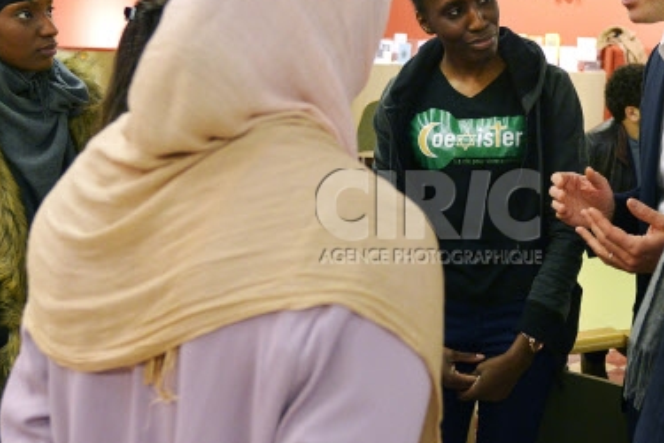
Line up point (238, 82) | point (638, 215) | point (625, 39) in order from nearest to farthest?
point (238, 82) → point (638, 215) → point (625, 39)

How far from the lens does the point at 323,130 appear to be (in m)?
0.83

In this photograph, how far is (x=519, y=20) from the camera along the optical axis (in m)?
8.53

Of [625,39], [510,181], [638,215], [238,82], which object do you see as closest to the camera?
[238,82]

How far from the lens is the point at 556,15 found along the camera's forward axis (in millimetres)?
8528

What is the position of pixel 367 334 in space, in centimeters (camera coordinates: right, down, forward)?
(3, 10, 76)

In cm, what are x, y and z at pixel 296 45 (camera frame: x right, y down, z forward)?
(-3, -16, 79)

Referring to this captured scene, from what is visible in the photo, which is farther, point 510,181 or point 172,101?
point 510,181

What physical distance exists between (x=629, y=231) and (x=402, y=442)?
132 cm

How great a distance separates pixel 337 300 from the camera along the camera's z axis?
749 mm

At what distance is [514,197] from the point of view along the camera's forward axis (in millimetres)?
1923

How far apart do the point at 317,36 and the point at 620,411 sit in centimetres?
131

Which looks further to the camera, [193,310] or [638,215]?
[638,215]

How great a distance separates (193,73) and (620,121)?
304 cm

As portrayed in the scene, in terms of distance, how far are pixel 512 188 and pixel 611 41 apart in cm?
619

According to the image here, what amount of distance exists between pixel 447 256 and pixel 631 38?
6.30 m

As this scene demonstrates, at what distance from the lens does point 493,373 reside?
6.04 ft

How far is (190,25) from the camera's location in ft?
2.46

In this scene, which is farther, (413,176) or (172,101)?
(413,176)

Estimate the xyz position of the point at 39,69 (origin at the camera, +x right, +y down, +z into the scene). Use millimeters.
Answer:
(-617, -323, 1858)

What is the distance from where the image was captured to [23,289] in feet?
5.58

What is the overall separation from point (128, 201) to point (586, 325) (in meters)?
1.81

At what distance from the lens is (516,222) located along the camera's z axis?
6.30 feet
